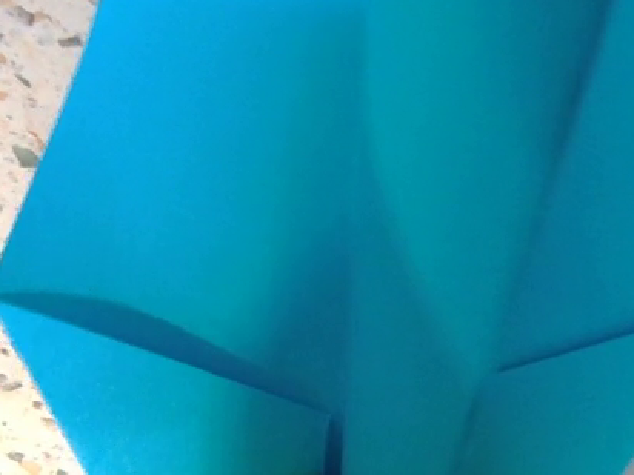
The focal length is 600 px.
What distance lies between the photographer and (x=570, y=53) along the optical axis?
0.074 meters

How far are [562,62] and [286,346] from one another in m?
0.051

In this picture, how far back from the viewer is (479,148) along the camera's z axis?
0.247ft

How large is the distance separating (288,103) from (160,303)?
3.3 cm

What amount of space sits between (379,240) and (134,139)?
0.119 feet

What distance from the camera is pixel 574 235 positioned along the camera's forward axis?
0.247 feet

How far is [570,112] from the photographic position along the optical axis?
0.244ft

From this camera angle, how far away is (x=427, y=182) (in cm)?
7.6

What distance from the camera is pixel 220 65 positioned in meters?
0.082

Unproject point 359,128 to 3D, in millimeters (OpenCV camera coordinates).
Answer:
(6, -14, 80)

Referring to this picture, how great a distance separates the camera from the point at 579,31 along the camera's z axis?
0.241ft

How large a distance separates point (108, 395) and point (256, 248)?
3.1 centimetres

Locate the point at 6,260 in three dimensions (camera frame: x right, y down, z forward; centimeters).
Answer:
(-4.5, 0.3, 8.9)

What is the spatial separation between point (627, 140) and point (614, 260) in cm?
1.5

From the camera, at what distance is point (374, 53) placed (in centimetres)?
7.7

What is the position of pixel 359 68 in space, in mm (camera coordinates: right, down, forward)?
(6, -22, 79)

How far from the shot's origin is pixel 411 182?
7.7 centimetres

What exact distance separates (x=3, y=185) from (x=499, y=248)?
0.234 ft
